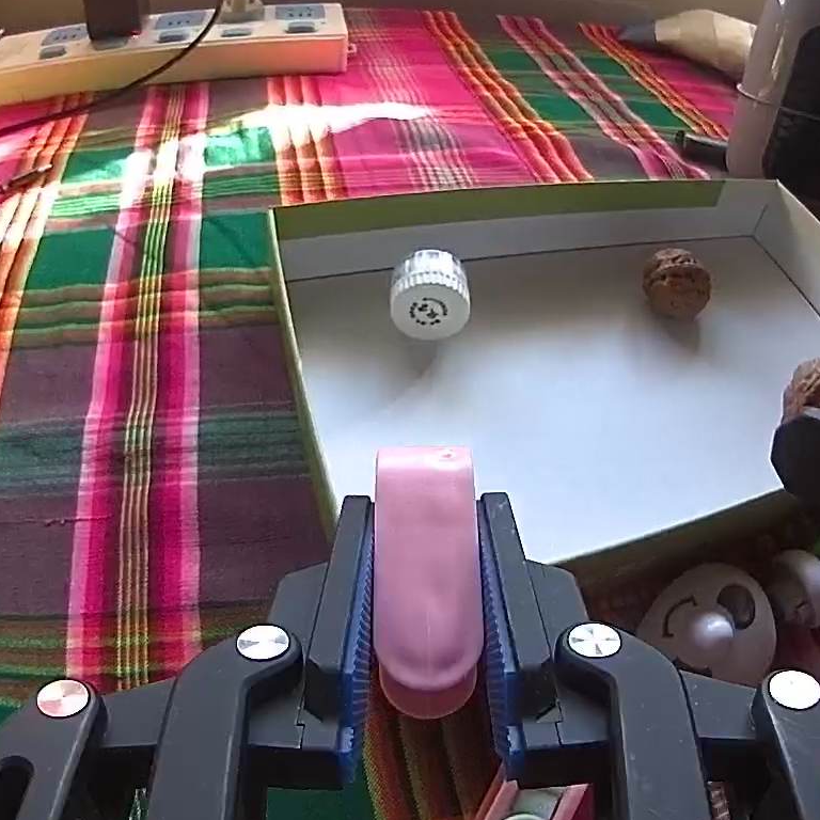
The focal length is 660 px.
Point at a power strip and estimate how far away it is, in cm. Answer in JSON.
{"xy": [161, 53], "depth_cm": 35.3}
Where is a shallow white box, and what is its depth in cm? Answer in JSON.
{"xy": [636, 412], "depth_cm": 21.8}
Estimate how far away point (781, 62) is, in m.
0.277
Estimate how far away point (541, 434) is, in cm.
20.8
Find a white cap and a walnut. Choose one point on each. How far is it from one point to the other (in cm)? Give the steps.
White cap: at (430, 294), depth: about 21.6 cm
Walnut: at (676, 281), depth: about 24.0 cm
Offset in the image plane: about 9.6 cm
Depth offset = 24.0 - 21.6 = 2.4 cm
Straight-line distance = sqrt(offset in the image plane^2 + depth offset^2) = sqrt(9.6^2 + 2.4^2) = 9.9 cm
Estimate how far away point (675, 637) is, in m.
0.146
